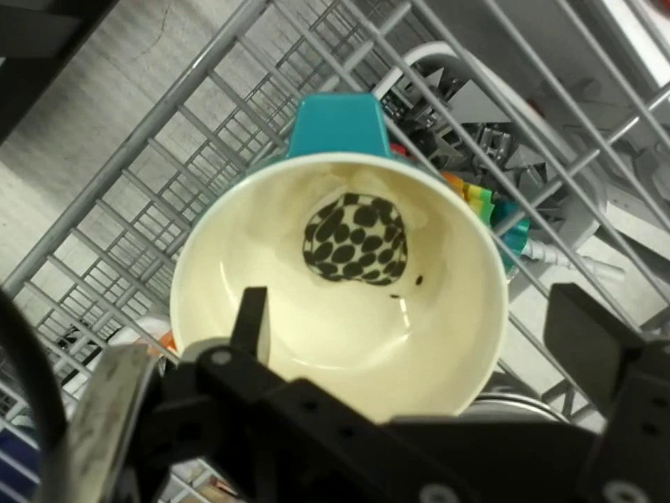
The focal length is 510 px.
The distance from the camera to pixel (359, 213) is 202 mm.
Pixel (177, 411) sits 102 mm from the camera.
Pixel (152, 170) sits 984 mm from the camera.
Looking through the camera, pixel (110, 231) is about 1028 mm away.
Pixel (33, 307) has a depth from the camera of 1089 mm.
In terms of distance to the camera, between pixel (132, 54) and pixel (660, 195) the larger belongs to pixel (132, 54).
